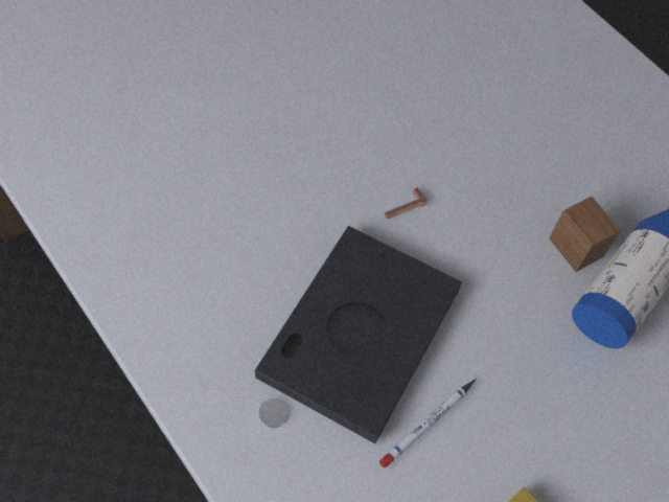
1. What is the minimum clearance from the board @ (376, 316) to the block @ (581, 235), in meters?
0.11m
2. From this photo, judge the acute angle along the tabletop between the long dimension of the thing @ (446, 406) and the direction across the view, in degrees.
42°
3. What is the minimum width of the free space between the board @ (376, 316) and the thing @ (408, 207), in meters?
0.03m
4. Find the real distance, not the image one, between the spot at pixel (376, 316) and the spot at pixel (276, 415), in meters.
0.12m
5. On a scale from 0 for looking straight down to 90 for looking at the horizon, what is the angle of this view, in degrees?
29°
